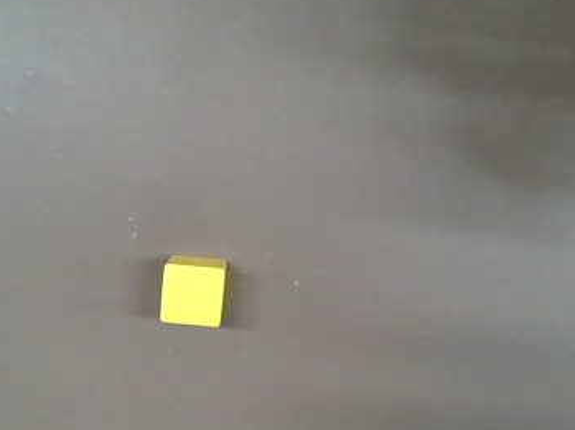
lens-to-yellow block distance:
52.2 cm.
the yellow block breadth:
5.0 cm.
